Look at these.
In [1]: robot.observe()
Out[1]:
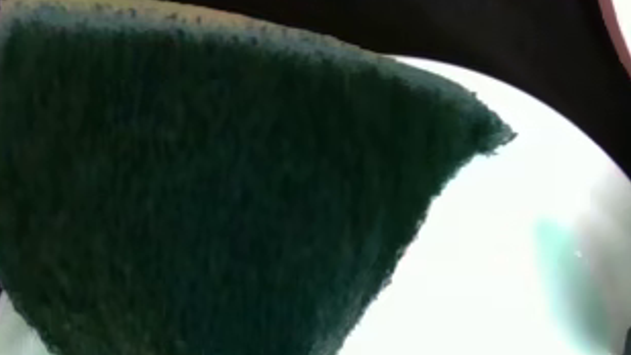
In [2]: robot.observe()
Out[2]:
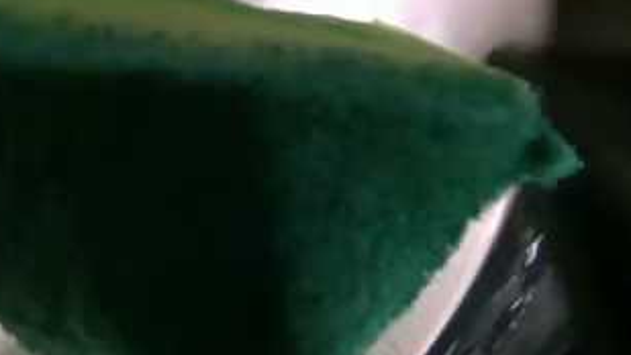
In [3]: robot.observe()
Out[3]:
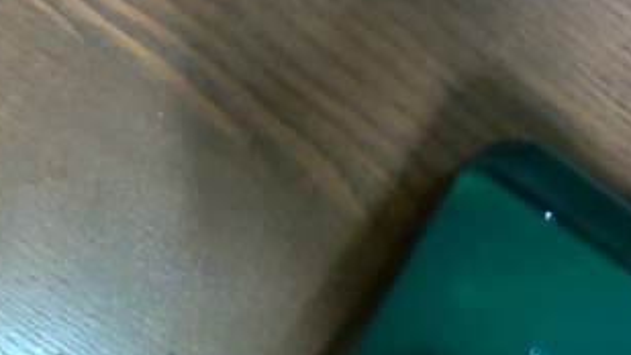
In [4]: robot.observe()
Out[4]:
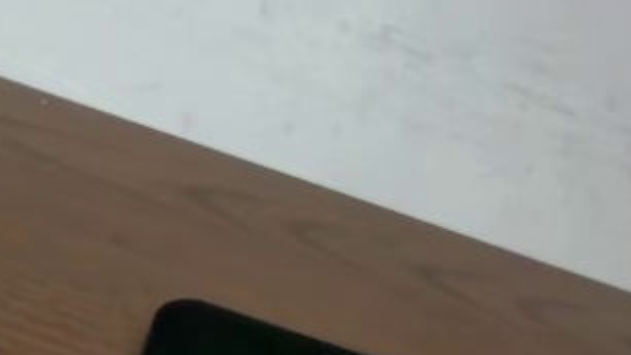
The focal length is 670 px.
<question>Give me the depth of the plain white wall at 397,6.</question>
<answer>About 56 cm</answer>
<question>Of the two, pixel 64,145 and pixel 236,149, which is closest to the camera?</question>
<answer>Pixel 64,145</answer>
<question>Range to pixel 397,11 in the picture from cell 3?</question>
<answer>About 29 cm</answer>
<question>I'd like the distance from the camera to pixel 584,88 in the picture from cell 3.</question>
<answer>About 31 cm</answer>
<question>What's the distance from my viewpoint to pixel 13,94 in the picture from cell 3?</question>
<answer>About 25 cm</answer>
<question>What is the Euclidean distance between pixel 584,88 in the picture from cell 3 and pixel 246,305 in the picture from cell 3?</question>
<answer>About 18 cm</answer>
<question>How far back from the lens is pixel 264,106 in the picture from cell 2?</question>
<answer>About 8 cm</answer>
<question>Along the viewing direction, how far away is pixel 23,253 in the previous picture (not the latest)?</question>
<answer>About 25 cm</answer>
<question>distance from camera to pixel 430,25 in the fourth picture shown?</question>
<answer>About 57 cm</answer>
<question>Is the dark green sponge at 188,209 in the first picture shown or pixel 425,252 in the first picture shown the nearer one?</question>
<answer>The dark green sponge at 188,209 in the first picture shown</answer>
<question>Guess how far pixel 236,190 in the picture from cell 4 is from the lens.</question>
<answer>About 56 cm</answer>
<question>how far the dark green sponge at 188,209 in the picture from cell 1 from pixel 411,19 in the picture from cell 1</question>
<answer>About 12 cm</answer>
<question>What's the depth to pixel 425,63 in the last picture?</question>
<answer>About 58 cm</answer>
